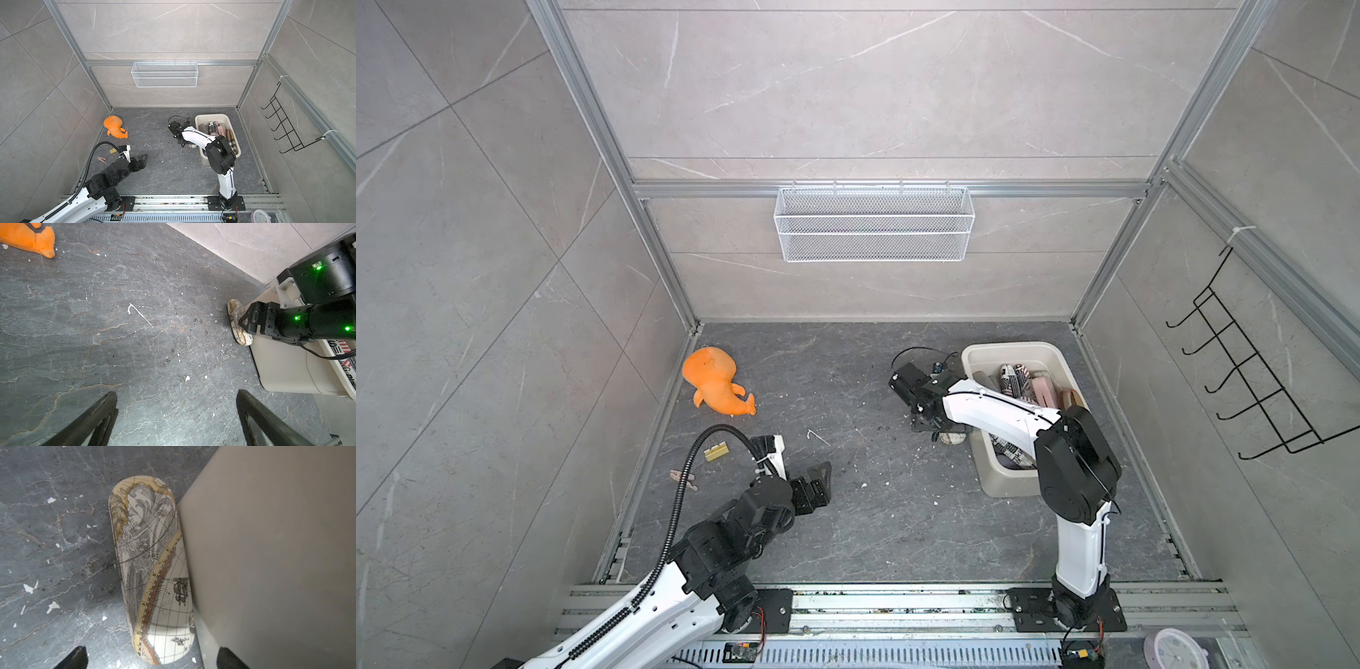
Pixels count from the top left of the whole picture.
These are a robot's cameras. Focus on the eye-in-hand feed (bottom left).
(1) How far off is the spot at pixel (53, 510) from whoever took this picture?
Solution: 0.126 m
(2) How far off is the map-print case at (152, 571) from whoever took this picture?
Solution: 0.127 m
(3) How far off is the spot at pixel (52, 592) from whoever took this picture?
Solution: 0.121 m
